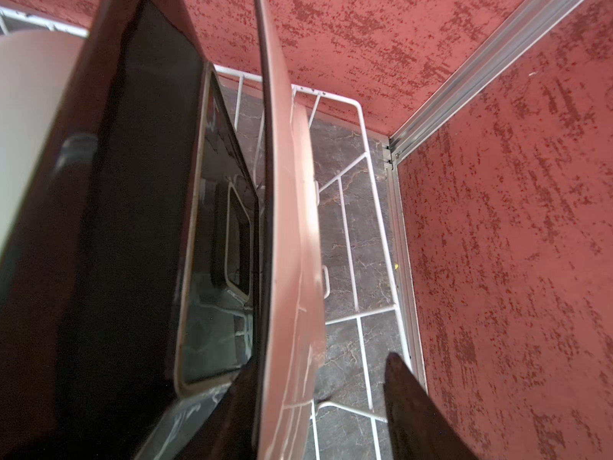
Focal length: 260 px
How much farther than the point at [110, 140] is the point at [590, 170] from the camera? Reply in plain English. Something like 15.3 cm.
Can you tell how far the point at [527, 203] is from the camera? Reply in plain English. Estimated at 28.2 cm.
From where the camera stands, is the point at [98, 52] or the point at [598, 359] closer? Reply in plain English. The nearer one is the point at [98, 52].
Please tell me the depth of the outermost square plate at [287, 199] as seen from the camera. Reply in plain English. About 8.4 cm from the camera.
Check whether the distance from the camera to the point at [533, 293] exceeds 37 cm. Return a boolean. false
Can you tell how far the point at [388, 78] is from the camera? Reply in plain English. About 37.7 cm.
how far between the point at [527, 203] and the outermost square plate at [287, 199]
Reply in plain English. Just about 32.8 cm.
